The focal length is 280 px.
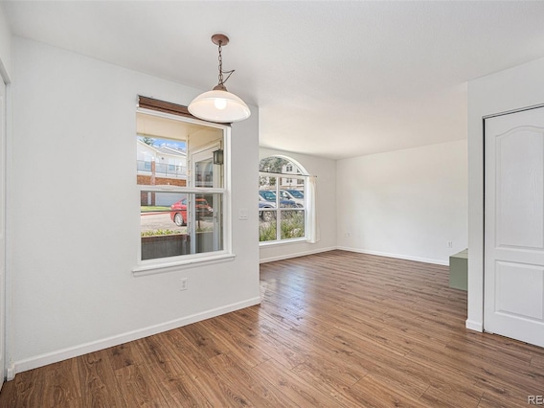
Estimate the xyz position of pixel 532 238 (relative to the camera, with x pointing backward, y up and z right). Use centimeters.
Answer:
(-242, -31, 235)

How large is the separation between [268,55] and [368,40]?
0.82 meters

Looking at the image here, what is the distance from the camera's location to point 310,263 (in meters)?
6.02

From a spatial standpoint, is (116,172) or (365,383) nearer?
(365,383)

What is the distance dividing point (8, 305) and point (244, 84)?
8.97ft

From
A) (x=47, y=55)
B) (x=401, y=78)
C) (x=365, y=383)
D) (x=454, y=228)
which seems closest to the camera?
(x=365, y=383)

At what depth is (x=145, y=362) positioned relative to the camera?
7.64 feet

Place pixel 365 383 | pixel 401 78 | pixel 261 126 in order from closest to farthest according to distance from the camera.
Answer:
pixel 365 383 < pixel 401 78 < pixel 261 126

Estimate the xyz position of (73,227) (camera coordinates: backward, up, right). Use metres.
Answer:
(-2.43, -0.20, -1.67)

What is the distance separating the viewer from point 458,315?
3116 mm

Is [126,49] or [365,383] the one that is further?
[126,49]

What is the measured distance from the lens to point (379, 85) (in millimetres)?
2957

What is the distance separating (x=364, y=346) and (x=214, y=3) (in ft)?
9.60

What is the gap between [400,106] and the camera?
3.56m

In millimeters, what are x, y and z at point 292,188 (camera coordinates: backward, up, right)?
(-7015, 398, 532)

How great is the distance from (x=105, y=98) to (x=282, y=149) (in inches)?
166

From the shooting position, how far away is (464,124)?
425cm

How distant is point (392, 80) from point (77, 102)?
9.71 ft

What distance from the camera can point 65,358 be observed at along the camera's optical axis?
93.8 inches

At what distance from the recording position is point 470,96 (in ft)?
9.17

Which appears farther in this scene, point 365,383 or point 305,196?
point 305,196

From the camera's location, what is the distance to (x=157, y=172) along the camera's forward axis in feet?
9.70

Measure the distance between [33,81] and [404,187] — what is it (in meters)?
6.38
